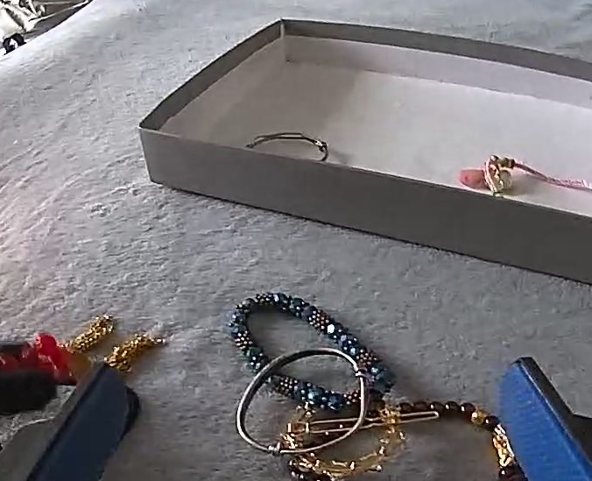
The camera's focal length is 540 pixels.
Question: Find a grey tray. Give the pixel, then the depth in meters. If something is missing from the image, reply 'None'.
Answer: <403, 215>, 0.236 meters

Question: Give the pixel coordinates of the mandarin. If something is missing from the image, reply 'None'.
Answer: None

